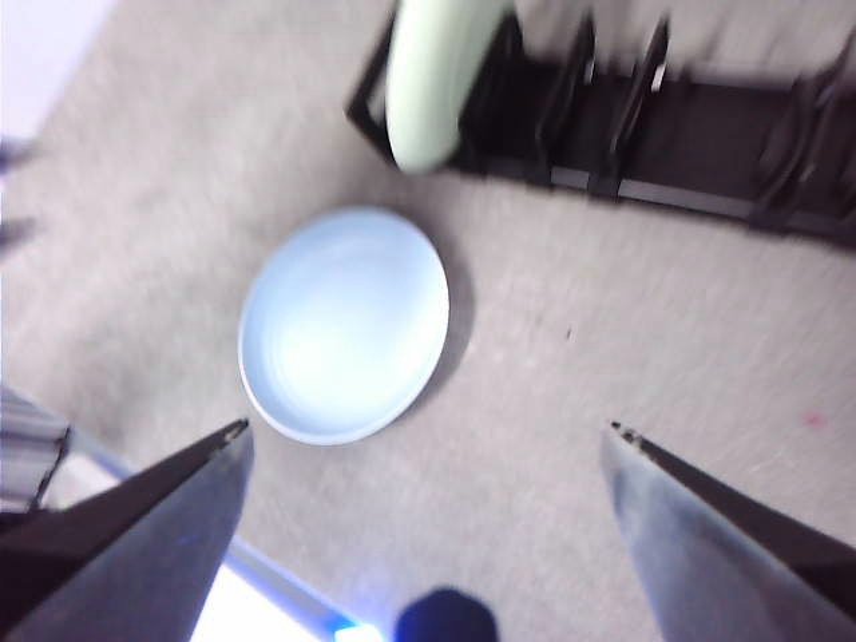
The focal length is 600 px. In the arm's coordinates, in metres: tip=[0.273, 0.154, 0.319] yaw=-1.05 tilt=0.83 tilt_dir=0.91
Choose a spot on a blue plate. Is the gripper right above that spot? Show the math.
Blue plate: pixel (345, 317)
Spot straight below the gripper: (608, 521)
Error right in the picture ≈ -0.204 m
Error up in the picture ≈ 0.168 m
Picture right, in the arm's axes = (cos(yaw), sin(yaw)) = (cos(-1.05), sin(-1.05)) = (0.498, -0.867)
Picture up, in the arm's axes = (-sin(yaw), cos(yaw)) = (0.867, 0.498)
Move = error right * picture right + error up * picture up = -0.204 * (0.498, -0.867) + 0.168 * (0.867, 0.498) = (0.044, 0.261) m
Target = tip + move = (0.273, 0.154) + (0.044, 0.261) = (0.317, 0.415) m
Length of the move = sqrt(0.044^2 + 0.261^2) = 0.265 m
Lined up (within 0.02 m)? 0.265 >= 0.02, so no
